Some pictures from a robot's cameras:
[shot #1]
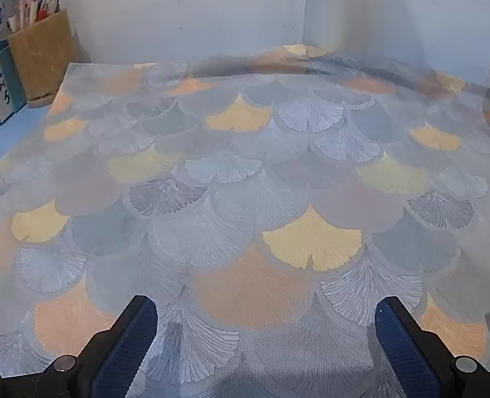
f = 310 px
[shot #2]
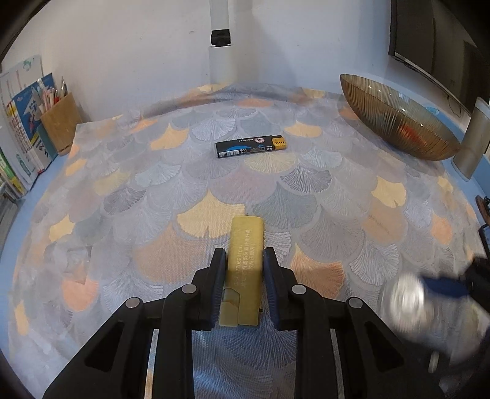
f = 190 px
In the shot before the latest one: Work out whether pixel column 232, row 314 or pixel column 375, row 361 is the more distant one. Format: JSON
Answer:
{"estimate": "pixel column 232, row 314"}
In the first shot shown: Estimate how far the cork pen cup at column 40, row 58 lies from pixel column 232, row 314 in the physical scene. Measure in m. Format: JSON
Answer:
{"estimate_m": 0.403}
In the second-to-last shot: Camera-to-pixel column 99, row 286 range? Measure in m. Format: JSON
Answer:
{"estimate_m": 0.152}
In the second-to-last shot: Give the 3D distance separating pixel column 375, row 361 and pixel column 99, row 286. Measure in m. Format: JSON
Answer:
{"estimate_m": 0.144}
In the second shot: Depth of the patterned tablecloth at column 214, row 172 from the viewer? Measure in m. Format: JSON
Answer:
{"estimate_m": 0.187}
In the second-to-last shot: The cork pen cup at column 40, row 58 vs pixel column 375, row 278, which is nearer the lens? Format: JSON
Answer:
{"estimate": "pixel column 375, row 278"}
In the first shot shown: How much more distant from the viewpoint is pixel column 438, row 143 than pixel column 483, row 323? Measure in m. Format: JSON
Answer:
{"estimate_m": 0.125}
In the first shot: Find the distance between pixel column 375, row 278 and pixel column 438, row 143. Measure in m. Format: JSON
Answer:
{"estimate_m": 0.173}
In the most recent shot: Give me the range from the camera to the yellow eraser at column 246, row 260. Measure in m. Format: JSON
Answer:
{"estimate_m": 0.113}
